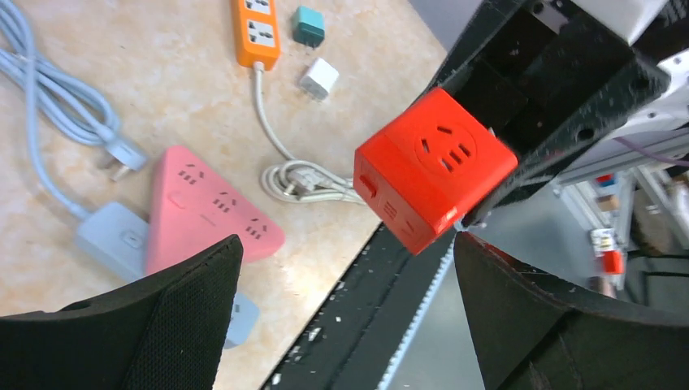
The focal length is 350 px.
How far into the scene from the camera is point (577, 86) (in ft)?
0.669

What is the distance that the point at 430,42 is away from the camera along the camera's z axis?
702mm

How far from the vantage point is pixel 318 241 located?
0.442 metres

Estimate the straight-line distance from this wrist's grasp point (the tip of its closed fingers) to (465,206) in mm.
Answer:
58

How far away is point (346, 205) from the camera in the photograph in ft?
1.577

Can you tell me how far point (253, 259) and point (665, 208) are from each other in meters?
1.371

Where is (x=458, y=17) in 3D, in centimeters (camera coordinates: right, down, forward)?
(22.2, -36.3, 71.3)

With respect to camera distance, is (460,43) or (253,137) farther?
(253,137)

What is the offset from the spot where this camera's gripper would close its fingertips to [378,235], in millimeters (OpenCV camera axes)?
(39, 37, 344)

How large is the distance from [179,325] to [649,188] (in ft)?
4.733

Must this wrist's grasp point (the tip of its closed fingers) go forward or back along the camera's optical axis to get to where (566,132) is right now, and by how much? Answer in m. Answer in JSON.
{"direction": "forward", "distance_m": 0.040}

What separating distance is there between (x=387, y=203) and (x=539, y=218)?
665 mm

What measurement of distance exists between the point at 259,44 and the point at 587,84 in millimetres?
366

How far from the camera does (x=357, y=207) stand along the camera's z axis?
49.0 cm

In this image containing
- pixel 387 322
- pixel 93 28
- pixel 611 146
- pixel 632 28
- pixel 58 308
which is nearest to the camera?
pixel 632 28

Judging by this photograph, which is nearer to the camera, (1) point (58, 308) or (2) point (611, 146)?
(1) point (58, 308)

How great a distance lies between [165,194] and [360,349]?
0.924 feet

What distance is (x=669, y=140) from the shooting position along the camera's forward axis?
0.630 meters

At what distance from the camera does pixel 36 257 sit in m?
0.291

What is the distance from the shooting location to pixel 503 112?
0.760ft

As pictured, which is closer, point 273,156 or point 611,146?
point 273,156

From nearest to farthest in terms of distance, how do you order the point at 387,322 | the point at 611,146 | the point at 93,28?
the point at 93,28 < the point at 387,322 < the point at 611,146

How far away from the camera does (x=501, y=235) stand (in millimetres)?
644

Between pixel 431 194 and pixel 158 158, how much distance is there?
1.030 ft

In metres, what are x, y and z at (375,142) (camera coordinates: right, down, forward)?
(0.012, -0.026, 0.172)

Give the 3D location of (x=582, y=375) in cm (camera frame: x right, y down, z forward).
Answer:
(4.7, 3.6, 7.0)

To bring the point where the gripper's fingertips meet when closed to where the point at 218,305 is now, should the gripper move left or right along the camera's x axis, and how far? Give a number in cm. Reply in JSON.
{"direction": "left", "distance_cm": 4.4}
